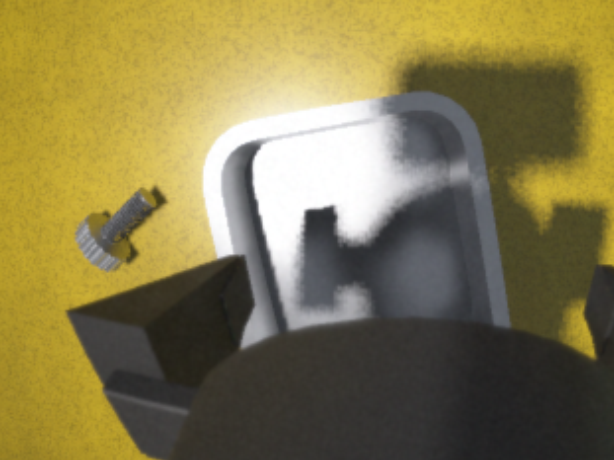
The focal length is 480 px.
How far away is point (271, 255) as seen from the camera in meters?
0.231

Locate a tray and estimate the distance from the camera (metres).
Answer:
[358,214], 0.223 metres

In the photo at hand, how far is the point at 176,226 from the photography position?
0.238 m

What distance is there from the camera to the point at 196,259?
0.785ft

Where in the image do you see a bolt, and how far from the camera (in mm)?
(109,235), 222 mm

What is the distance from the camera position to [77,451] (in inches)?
10.69

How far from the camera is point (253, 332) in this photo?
0.194 m
